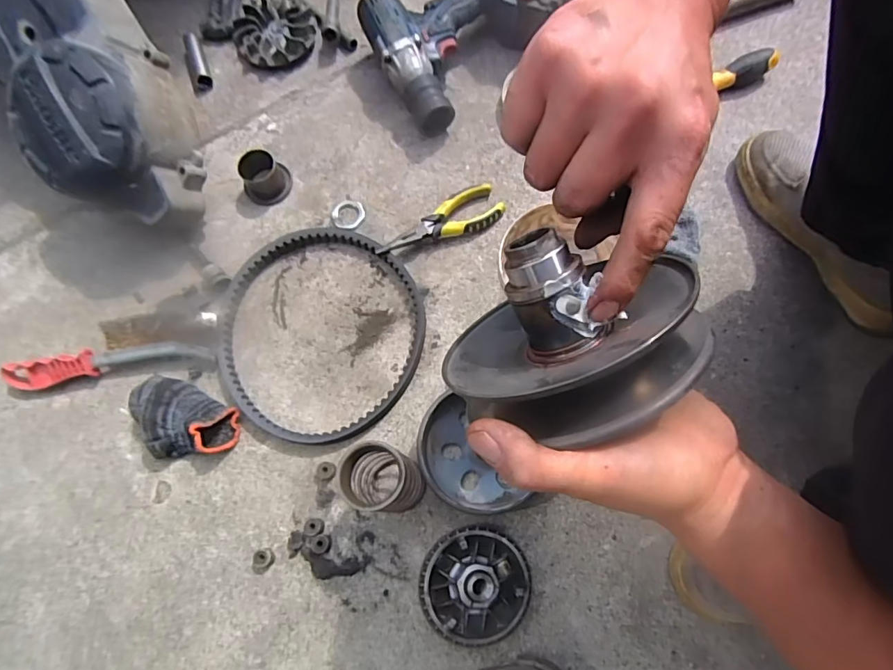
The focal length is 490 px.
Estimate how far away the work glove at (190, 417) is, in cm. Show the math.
Edges: (129, 414), (239, 415)
Actual size across the view ≈ 11.7 cm
Apparent size = sqrt((239 - 129)^2 + (415 - 414)^2) = 110 px
Distance = focal length * actual size / apparent size = 490 * 11.7 / 110 = 52.1 cm
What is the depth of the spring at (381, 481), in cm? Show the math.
Edges: (338, 479), (423, 480)
Actual size across the view ≈ 8.1 cm
Apparent size = sqrt((423 - 338)^2 + (480 - 479)^2) = 85 px
Distance = focal length * actual size / apparent size = 490 * 8.1 / 85 = 46.7 cm
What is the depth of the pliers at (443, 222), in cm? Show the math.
Edges: (379, 252), (492, 187)
Actual size across the view ≈ 15.6 cm
Apparent size = sqrt((492 - 379)^2 + (252 - 187)^2) = 130 px
Distance = focal length * actual size / apparent size = 490 * 15.6 / 130 = 58.8 cm
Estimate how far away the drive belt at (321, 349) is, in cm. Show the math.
Edges: (323, 225), (323, 446)
Actual size across the view ≈ 24.9 cm
Apparent size = 446 - 225 = 221 px
Distance = focal length * actual size / apparent size = 490 * 24.9 / 221 = 55.2 cm
